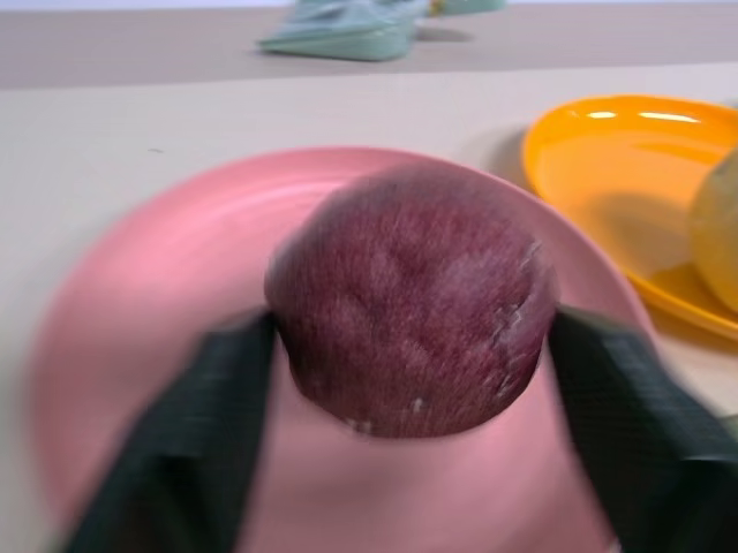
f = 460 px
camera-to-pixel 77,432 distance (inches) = 4.8
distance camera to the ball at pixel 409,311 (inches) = 3.3
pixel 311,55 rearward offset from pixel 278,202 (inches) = 6.3
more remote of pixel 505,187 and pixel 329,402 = pixel 505,187
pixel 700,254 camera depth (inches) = 6.9
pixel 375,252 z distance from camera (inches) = 3.4
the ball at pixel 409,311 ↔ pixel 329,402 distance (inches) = 1.0
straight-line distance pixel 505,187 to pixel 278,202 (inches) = 4.0
